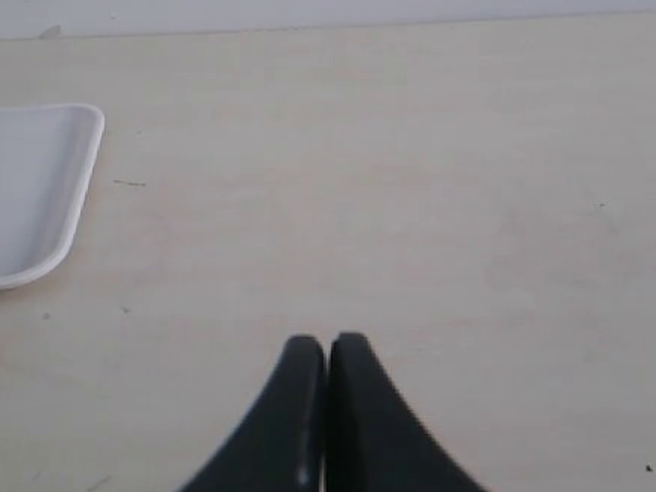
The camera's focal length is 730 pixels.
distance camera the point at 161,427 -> About 0.333 m from the camera.
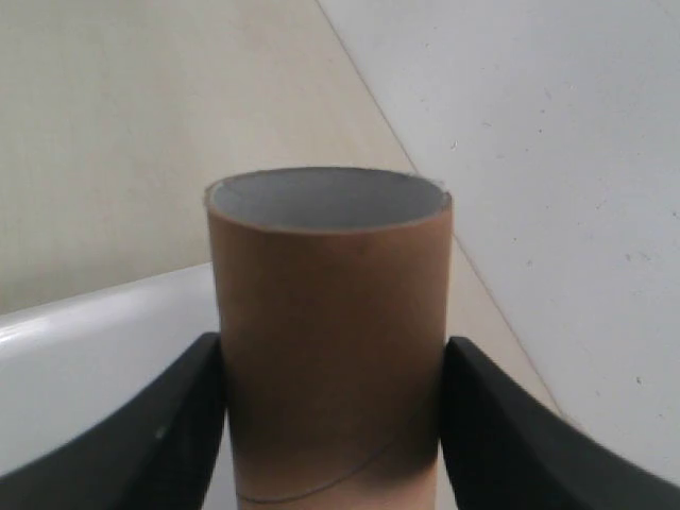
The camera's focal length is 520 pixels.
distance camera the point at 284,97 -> About 0.461 m from the camera.
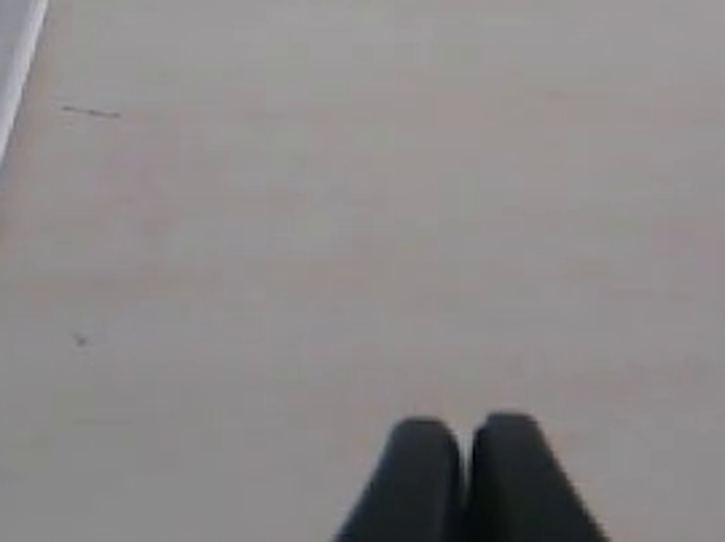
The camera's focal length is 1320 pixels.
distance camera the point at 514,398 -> About 0.367 m from the camera.
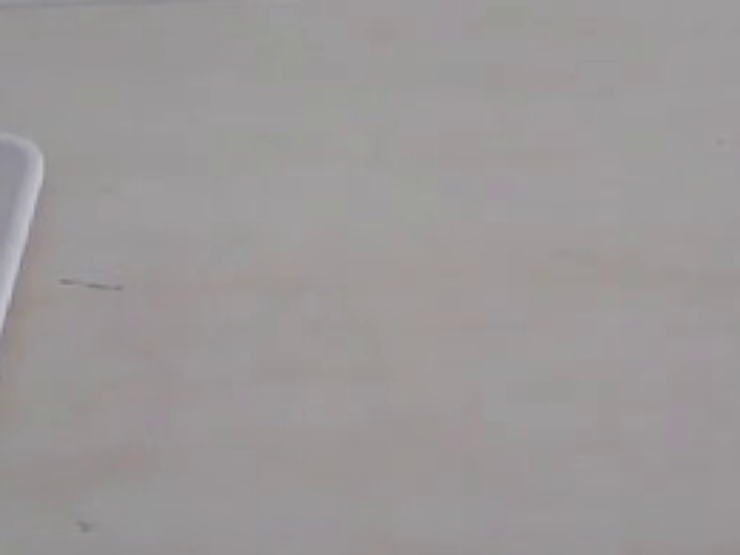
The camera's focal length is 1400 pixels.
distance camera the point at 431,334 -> About 0.457 m from the camera.
